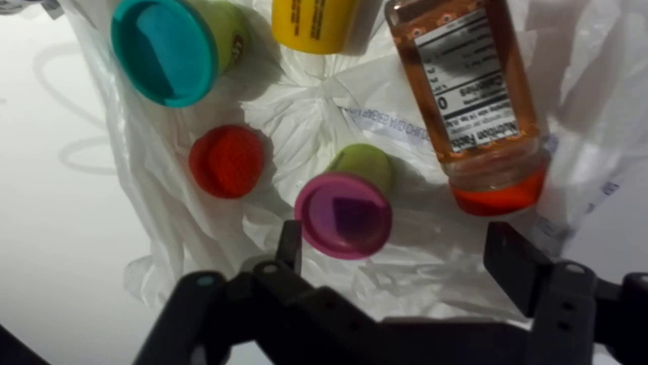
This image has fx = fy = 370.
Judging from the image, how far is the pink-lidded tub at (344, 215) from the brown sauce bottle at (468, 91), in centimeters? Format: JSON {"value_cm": 7.7}
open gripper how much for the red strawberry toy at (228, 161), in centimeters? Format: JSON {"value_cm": 4.5}
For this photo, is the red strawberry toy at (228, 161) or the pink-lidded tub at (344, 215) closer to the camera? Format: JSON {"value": "pink-lidded tub"}
